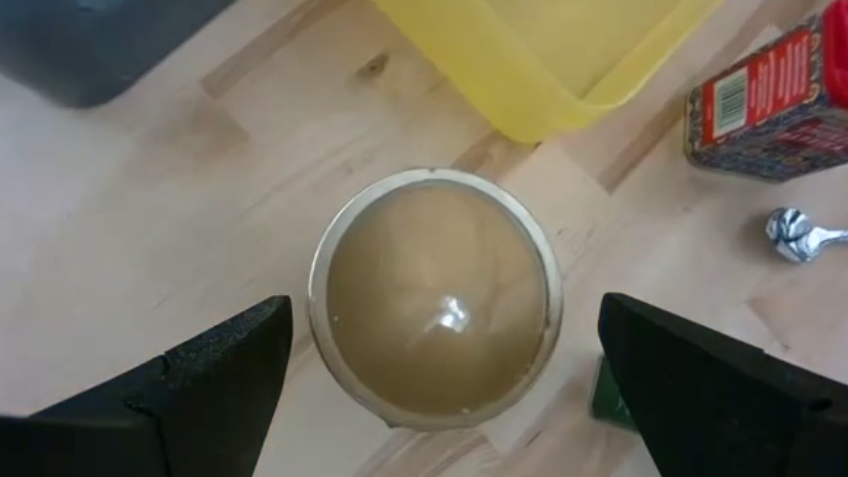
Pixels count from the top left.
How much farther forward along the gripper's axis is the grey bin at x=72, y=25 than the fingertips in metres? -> Around 0.080 metres
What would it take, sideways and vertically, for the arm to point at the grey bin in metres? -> Left: 0.126 metres, up: 0.068 metres
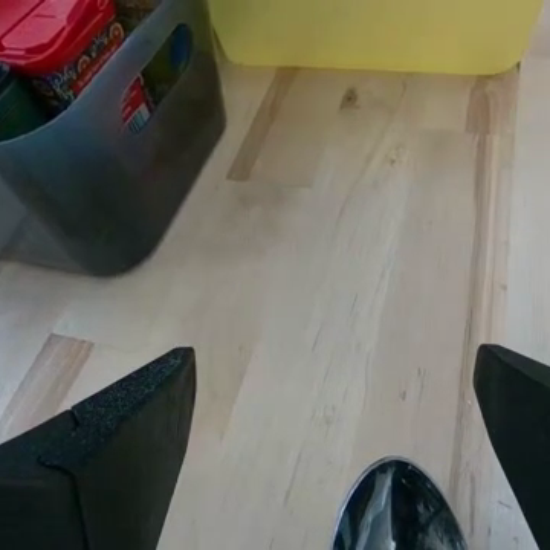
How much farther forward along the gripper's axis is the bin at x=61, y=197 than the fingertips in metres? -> Around 0.082 metres
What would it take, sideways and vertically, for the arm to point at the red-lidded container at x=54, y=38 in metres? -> Left: 0.093 metres, up: 0.076 metres
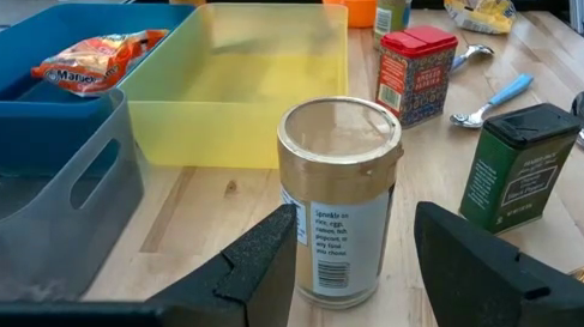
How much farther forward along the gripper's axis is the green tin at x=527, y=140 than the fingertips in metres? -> Around 0.118 metres
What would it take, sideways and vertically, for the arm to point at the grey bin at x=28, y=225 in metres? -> Left: 0.151 metres, down: 0.041 metres
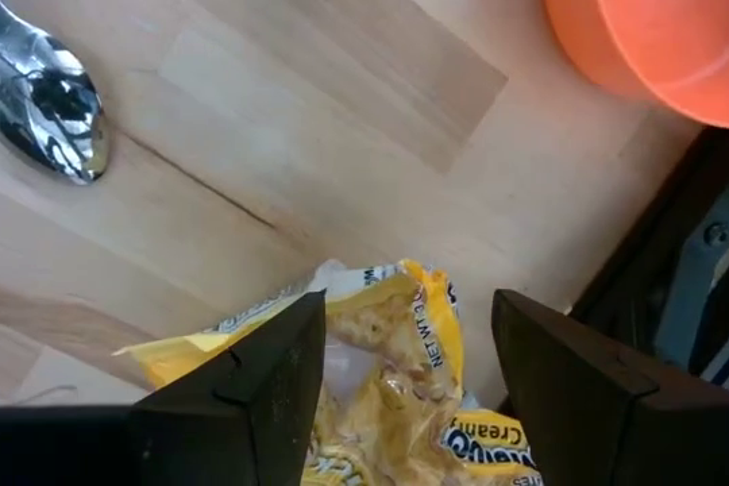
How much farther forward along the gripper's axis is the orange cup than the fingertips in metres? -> Around 0.090 metres
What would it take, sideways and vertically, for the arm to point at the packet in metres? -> Left: 0.005 metres, down: 0.045 metres
